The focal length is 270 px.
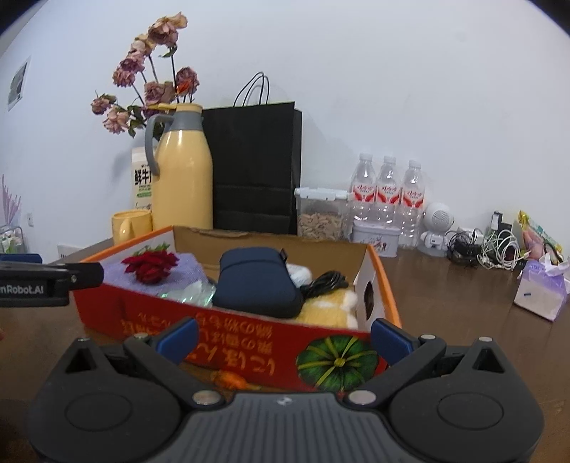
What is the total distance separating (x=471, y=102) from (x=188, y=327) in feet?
2.659

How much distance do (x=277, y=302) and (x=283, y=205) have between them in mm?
421

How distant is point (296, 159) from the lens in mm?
580

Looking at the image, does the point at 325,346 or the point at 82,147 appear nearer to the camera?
the point at 325,346

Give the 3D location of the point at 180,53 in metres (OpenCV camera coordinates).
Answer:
(-0.340, -0.659, 0.616)

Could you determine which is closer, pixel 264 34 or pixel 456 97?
pixel 456 97

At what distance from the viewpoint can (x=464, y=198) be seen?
588mm

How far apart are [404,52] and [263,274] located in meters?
0.709

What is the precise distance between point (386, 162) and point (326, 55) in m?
0.339

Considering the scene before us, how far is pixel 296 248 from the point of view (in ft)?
1.287

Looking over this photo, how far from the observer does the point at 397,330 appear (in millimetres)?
110

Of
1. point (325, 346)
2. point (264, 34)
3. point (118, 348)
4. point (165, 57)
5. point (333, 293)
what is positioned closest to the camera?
point (118, 348)

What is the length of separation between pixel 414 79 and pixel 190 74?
561 mm

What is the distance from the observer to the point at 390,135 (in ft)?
1.931

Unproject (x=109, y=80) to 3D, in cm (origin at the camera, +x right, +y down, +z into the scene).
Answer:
(-68.8, -69.0, 68.7)

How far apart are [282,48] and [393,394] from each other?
796mm

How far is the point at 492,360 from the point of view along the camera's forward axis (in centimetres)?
6.4

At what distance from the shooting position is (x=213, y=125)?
582 mm

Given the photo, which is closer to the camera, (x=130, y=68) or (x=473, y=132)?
(x=130, y=68)

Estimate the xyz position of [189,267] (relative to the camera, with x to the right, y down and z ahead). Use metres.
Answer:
(-0.125, 0.013, 0.327)

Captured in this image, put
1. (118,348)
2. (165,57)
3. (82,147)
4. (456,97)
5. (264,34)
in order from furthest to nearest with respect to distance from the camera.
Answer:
(82,147)
(264,34)
(456,97)
(165,57)
(118,348)

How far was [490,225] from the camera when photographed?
563mm

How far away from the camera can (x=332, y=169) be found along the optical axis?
65.3 cm
